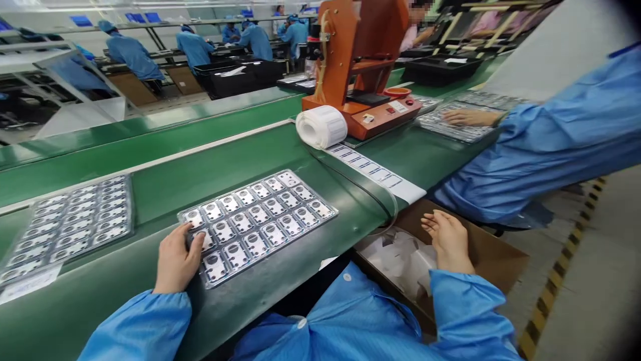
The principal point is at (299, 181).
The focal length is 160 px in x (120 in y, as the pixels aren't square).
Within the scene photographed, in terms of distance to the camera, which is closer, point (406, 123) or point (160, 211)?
point (160, 211)

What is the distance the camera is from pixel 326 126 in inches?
18.90

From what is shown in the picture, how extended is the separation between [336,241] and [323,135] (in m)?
0.402

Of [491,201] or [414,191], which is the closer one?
[414,191]

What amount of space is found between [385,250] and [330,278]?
49.7cm

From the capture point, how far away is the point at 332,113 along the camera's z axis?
0.486 meters

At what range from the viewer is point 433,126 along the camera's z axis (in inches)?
24.32

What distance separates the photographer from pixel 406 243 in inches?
30.68

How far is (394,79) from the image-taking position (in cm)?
118.3

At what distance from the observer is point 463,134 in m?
0.571

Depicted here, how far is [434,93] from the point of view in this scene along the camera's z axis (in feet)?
3.820

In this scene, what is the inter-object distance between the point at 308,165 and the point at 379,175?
221mm

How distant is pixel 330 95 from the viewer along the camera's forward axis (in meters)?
0.568

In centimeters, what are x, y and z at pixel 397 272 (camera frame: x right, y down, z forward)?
(41.6, 51.2, 67.7)

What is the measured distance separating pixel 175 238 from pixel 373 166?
1.820ft

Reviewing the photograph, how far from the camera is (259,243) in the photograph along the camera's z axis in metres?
0.341

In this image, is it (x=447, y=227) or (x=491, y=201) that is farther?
(x=491, y=201)

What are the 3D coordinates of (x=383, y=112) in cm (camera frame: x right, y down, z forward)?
(29.3, -31.9, 55.8)

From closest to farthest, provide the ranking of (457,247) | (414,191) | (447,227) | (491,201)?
1. (457,247)
2. (447,227)
3. (414,191)
4. (491,201)

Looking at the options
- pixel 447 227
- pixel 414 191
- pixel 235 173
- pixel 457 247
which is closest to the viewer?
pixel 457 247

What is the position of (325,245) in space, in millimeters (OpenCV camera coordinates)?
(55, 183, 345)

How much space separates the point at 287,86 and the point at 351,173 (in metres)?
1.118

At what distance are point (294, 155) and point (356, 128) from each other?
0.798 ft
